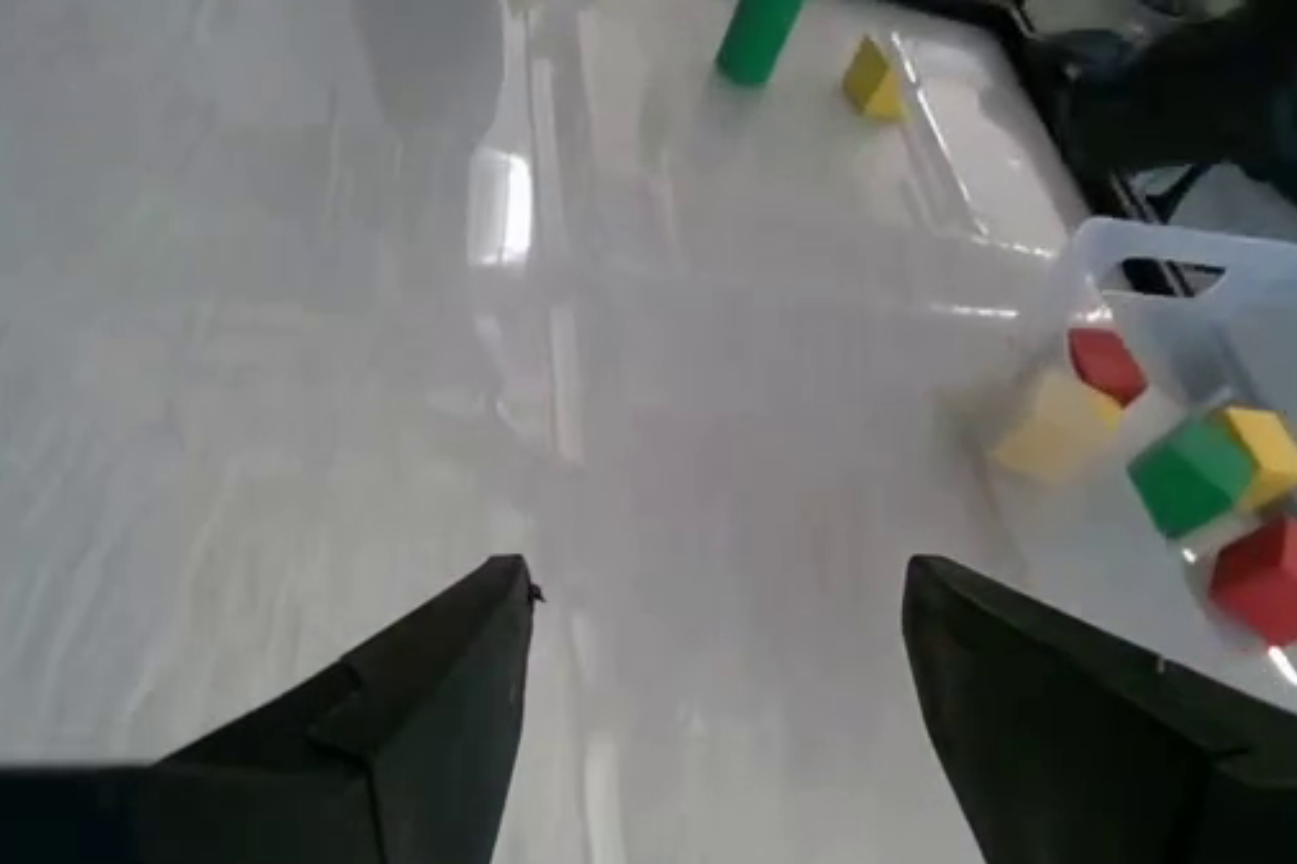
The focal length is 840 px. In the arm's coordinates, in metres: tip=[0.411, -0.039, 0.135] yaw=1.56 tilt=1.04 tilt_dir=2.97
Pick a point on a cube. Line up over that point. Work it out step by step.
Cube: at (1190, 470)
Spot straight below the gripper: (529, 848)
Gap right in the picture ~ 0.237 m
Gap up in the picture ~ 0.142 m
Picture right, in the arm's axes = (cos(yaw), sin(yaw)) = (cos(1.56), sin(1.56)) = (0.011, 1.000)
Picture up, in the arm's axes = (-sin(yaw), cos(yaw)) = (-1.000, 0.011)
Move = gap right * picture right + gap up * picture up = 0.237 * (0.011, 1.000) + 0.142 * (-1.000, 0.011) = (-0.139, 0.239) m
New position = tip + move = (0.411, -0.039) + (-0.139, 0.239) = (0.272, 0.200) m
Distance to move = sqrt((-0.139)**2 + 0.239**2) = 0.276 m
Lined up to begin with (within 0.02 m)? 0.276 >= 0.02, so no
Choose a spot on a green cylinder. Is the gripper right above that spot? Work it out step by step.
Green cylinder: at (742, 60)
Spot straight below the gripper: (529, 848)
Gap right in the picture ~ 0.074 m
Gap up in the picture ~ 0.377 m
Picture right, in the arm's axes = (cos(yaw), sin(yaw)) = (cos(1.56), sin(1.56)) = (0.011, 1.000)
Picture up, in the arm's axes = (-sin(yaw), cos(yaw)) = (-1.000, 0.011)
Move = gap right * picture right + gap up * picture up = 0.074 * (0.011, 1.000) + 0.377 * (-1.000, 0.011) = (-0.376, 0.078) m
New position = tip + move = (0.411, -0.039) + (-0.376, 0.078) = (0.035, 0.039) m
Distance to move = sqrt((-0.376)**2 + 0.078**2) = 0.384 m
Lined up (within 0.02 m)? 0.384 >= 0.02, so no
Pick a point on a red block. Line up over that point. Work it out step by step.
Red block: at (1282, 578)
Spot straight below the gripper: (529, 848)
Gap right in the picture ~ 0.258 m
Gap up in the picture ~ 0.098 m
Picture right, in the arm's axes = (cos(yaw), sin(yaw)) = (cos(1.56), sin(1.56)) = (0.011, 1.000)
Picture up, in the arm's axes = (-sin(yaw), cos(yaw)) = (-1.000, 0.011)
Move = gap right * picture right + gap up * picture up = 0.258 * (0.011, 1.000) + 0.098 * (-1.000, 0.011) = (-0.095, 0.259) m
New position = tip + move = (0.411, -0.039) + (-0.095, 0.259) = (0.316, 0.220) m
Distance to move = sqrt((-0.095)**2 + 0.259**2) = 0.276 m
Lined up to begin with (within 0.02 m)? 0.276 >= 0.02, so no
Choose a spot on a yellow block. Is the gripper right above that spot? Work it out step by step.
Yellow block: at (1259, 432)
Spot straight below the gripper: (529, 848)
Gap right in the picture ~ 0.275 m
Gap up in the picture ~ 0.163 m
Picture right, in the arm's axes = (cos(yaw), sin(yaw)) = (cos(1.56), sin(1.56)) = (0.011, 1.000)
Picture up, in the arm's axes = (-sin(yaw), cos(yaw)) = (-1.000, 0.011)
Move = gap right * picture right + gap up * picture up = 0.275 * (0.011, 1.000) + 0.163 * (-1.000, 0.011) = (-0.160, 0.277) m
New position = tip + move = (0.411, -0.039) + (-0.160, 0.277) = (0.251, 0.238) m
Distance to move = sqrt((-0.160)**2 + 0.277**2) = 0.320 m
Lined up (within 0.02 m)? 0.320 >= 0.02, so no
